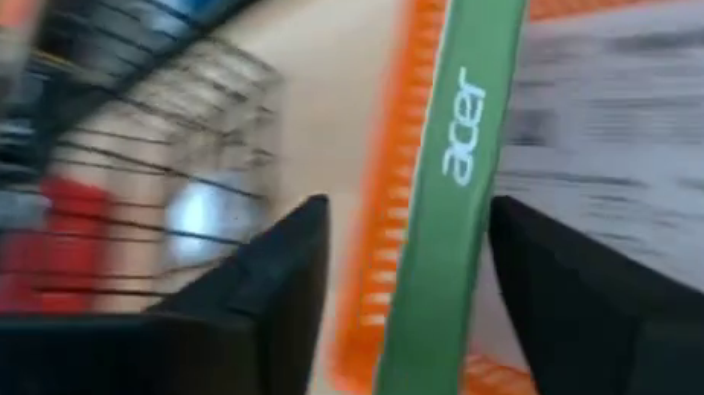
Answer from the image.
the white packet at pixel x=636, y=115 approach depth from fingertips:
4.5 cm
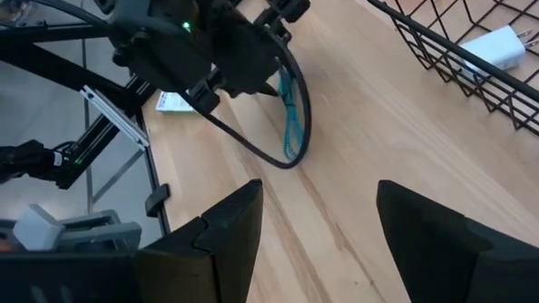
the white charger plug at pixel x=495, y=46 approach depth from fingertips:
17.5 cm
